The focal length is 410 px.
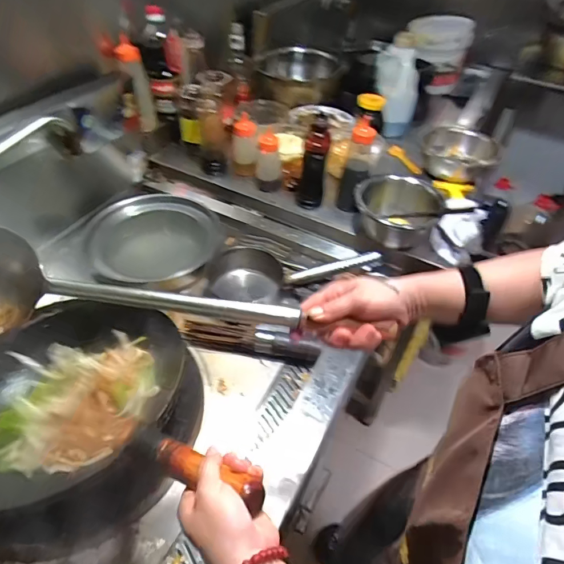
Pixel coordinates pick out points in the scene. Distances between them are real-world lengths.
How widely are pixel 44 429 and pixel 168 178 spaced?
0.69 meters

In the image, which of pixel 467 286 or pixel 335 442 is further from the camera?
pixel 335 442

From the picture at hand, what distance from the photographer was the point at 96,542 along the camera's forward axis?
1.932 feet

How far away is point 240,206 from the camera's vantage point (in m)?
1.03

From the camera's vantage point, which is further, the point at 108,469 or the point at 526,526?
the point at 108,469

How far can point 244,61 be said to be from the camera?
3.665ft

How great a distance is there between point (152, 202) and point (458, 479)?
0.90 m

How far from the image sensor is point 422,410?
146.0 centimetres

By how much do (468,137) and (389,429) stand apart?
0.96 m

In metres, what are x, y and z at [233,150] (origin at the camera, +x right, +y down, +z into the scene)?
(-0.120, -0.323, 1.005)

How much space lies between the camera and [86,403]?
61.8 centimetres

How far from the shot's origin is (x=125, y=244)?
37.99 inches

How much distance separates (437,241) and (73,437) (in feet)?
2.56

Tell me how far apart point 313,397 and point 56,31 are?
115.5cm

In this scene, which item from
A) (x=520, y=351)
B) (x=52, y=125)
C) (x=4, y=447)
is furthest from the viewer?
(x=52, y=125)

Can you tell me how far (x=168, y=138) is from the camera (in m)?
1.06

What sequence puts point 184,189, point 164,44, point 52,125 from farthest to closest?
1. point 184,189
2. point 164,44
3. point 52,125

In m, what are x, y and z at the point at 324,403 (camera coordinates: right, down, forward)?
(0.073, 0.207, 0.704)

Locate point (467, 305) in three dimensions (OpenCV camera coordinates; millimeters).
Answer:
(210, 27, 469)

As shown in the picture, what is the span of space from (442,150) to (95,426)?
3.466 feet

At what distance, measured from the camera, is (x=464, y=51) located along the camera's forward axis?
150.8 centimetres

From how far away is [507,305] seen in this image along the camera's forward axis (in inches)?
18.40

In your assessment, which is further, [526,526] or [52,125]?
[52,125]
